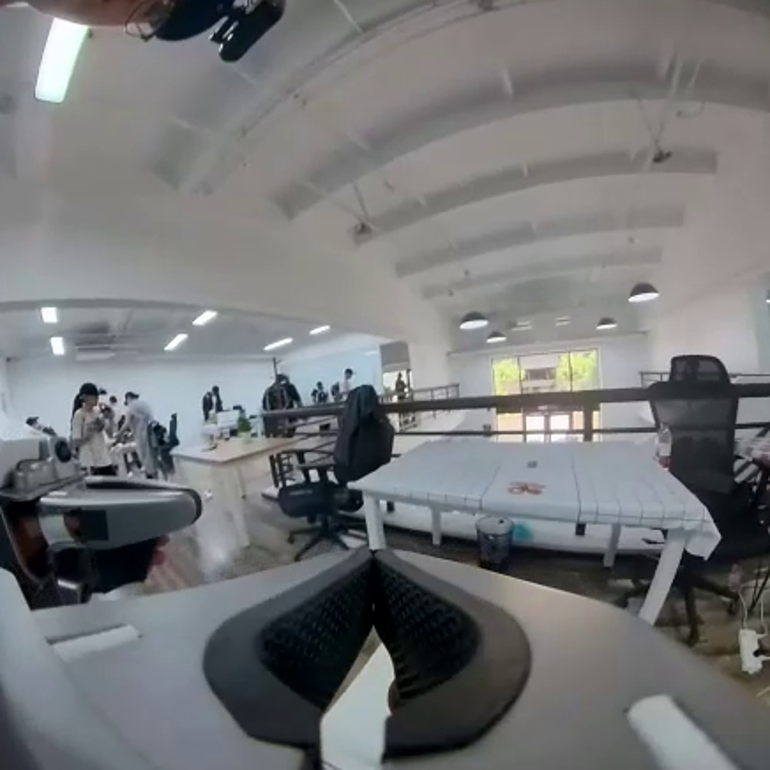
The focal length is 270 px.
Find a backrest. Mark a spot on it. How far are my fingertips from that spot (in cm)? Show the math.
Where the fingertips would meet: pixel (357, 541), depth ≈ 10.7 cm
Backrest: pixel (364, 445), depth ≈ 168.9 cm
Ahead = object depth - fingertip depth = 168.9 - 10.7 = 158.2 cm
Right of the fingertips ≈ -5.1 cm
Down from the fingertips ≈ 13.9 cm
Total distance = sqrt(ahead^2 + right^2 + down^2) = sqrt(158.2^2 + (-5.1)^2 + 13.9^2) = 158.9 cm
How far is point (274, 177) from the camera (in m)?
2.228
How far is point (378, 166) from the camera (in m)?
2.178
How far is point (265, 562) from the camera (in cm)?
171.5
